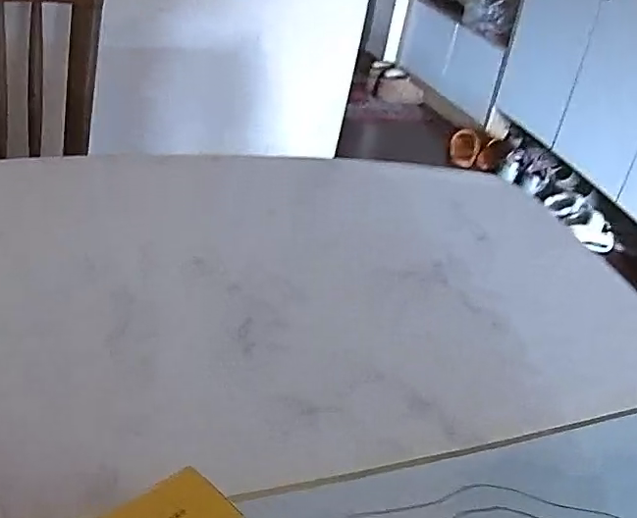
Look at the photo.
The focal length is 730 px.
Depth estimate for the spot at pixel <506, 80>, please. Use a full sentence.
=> The distance from the camera to the spot at pixel <506, 80> is 2690 mm.
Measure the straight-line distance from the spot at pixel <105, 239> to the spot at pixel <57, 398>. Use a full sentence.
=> distance from the spot at pixel <105, 239> to the spot at pixel <57, 398> is roughly 135 mm
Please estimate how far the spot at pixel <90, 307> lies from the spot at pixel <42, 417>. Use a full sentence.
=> The distance from the spot at pixel <90, 307> to the spot at pixel <42, 417> is 83 mm.
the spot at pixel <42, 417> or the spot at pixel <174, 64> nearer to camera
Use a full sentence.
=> Checking the spot at pixel <42, 417> against the spot at pixel <174, 64>, the one with less depth is the spot at pixel <42, 417>.
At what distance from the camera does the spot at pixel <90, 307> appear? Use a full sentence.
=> The camera's distance to the spot at pixel <90, 307> comes out to 377 mm.
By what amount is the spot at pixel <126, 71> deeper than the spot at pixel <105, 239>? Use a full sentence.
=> The depth of the spot at pixel <126, 71> exceeds that of the spot at pixel <105, 239> by 773 mm.
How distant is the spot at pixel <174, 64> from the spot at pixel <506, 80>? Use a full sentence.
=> The spot at pixel <506, 80> and the spot at pixel <174, 64> are 1777 mm apart.
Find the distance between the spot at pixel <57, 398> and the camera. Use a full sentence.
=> The estimated depth of the spot at pixel <57, 398> from the camera is 319 mm.
